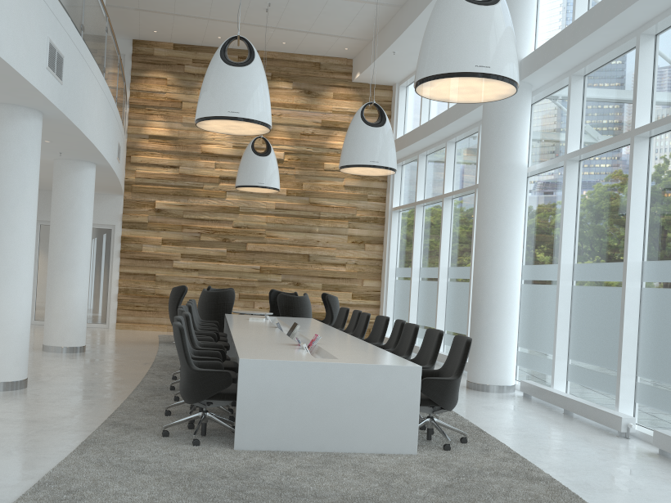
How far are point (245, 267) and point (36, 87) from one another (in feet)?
33.3

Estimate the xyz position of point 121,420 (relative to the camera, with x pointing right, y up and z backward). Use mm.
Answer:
(-1952, -1545, -6505)

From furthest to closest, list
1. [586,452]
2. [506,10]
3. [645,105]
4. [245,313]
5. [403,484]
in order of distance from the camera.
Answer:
[245,313] → [645,105] → [586,452] → [506,10] → [403,484]

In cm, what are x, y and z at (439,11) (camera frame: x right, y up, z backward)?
(86, 199, -613)

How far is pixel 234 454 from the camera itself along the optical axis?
555 cm

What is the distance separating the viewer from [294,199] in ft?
56.4

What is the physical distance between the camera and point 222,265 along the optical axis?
55.4 ft

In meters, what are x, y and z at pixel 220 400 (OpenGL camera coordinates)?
(-0.94, -1.22, -5.88)

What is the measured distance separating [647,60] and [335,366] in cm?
490

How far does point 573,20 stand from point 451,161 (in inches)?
190

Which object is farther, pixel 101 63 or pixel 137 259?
pixel 137 259

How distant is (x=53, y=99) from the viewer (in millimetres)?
7649

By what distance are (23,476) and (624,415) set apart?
18.6ft

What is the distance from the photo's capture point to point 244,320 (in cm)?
1074

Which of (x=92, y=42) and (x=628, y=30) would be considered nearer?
(x=628, y=30)

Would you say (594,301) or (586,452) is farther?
(594,301)

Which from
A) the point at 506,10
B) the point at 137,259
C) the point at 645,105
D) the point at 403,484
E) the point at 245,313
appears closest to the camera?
the point at 403,484

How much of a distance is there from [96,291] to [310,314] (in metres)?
6.22

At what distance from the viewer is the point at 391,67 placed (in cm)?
1612

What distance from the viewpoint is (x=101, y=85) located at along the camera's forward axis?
34.4 feet

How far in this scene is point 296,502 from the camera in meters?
4.44

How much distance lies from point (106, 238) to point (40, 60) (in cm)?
1001

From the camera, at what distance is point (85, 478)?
15.3 ft
